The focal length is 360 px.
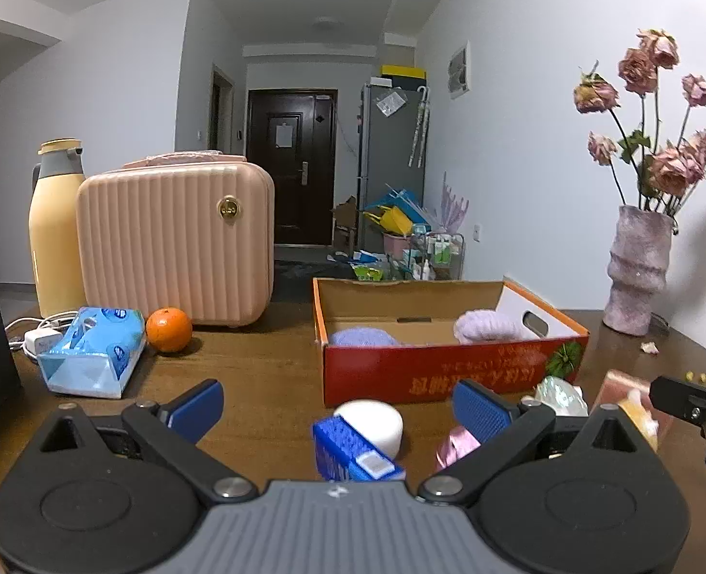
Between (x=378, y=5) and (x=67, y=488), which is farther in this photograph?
(x=378, y=5)

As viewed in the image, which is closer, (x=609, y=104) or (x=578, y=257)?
(x=609, y=104)

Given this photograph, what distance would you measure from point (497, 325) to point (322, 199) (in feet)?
14.897

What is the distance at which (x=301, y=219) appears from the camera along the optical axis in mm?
4813

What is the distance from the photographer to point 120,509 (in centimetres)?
4.3

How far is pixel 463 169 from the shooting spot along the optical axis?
209.2 cm

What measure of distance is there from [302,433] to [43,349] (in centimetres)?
36.8

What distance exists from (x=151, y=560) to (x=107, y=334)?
0.388 meters

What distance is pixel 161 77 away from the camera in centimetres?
213.1

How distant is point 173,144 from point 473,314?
2.634 metres

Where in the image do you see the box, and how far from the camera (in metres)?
(438,372), 0.351 metres

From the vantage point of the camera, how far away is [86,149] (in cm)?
220.2

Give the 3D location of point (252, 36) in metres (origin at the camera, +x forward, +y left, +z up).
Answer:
(3.501, 1.184, 3.051)

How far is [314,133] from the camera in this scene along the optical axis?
4475 millimetres

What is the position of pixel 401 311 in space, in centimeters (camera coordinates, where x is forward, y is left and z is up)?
(57.4, -7.8, -3.8)

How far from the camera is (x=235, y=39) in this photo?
3.370m

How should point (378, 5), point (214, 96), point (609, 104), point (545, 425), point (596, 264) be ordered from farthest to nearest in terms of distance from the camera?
point (214, 96), point (378, 5), point (596, 264), point (609, 104), point (545, 425)

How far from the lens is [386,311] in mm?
570
